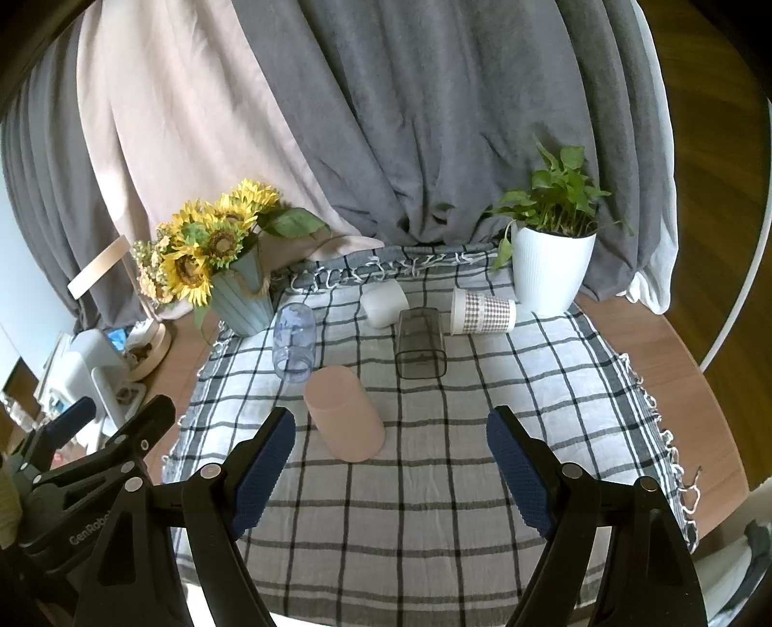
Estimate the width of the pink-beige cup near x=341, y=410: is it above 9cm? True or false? False.
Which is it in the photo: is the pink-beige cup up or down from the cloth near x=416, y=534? Up.
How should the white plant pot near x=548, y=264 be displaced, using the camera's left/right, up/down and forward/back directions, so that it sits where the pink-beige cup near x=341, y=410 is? 27.4cm left, 17.1cm down, 11.0cm back.
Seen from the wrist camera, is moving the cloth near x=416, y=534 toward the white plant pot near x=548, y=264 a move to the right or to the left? Right.
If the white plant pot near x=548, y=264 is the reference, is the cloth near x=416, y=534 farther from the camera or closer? Closer.
